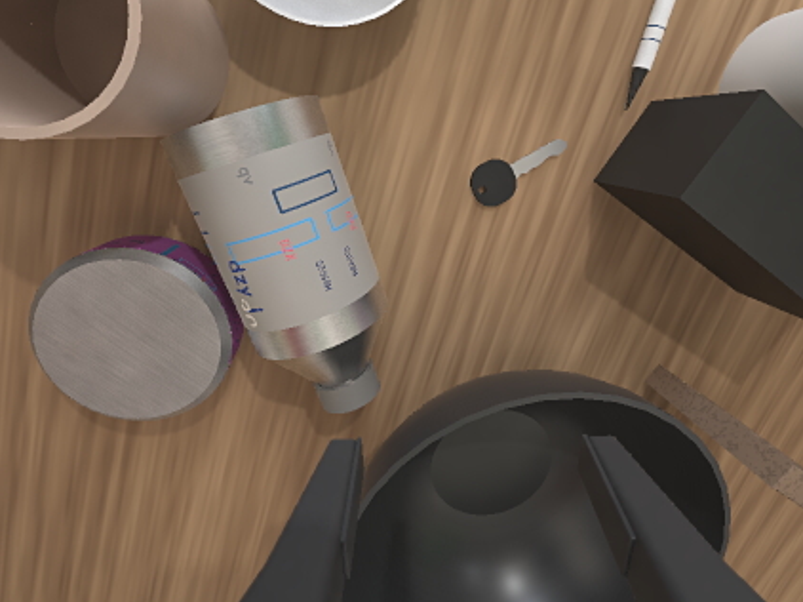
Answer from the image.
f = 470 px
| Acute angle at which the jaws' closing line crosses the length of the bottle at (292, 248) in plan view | 74° |
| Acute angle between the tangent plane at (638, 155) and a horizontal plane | 90° |
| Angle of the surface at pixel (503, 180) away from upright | 90° |
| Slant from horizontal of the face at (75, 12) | 0° |
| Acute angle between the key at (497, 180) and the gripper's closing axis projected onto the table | 27° |
